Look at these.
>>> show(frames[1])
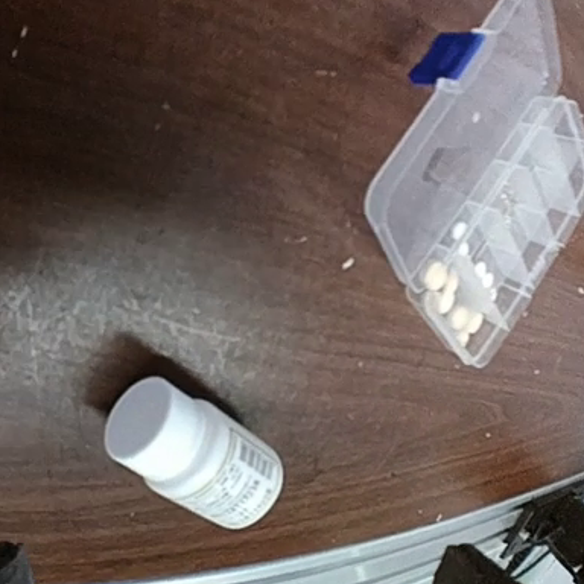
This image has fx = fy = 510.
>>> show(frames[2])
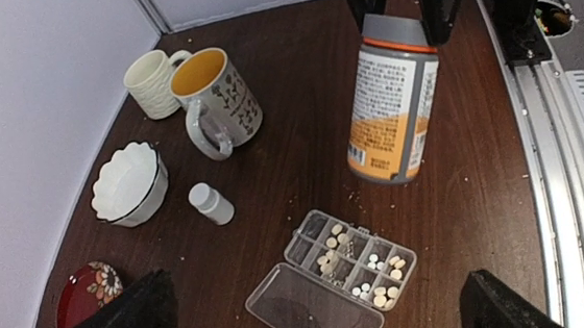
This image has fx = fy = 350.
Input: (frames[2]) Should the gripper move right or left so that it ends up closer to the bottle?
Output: right
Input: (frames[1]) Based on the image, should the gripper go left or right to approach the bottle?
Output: left
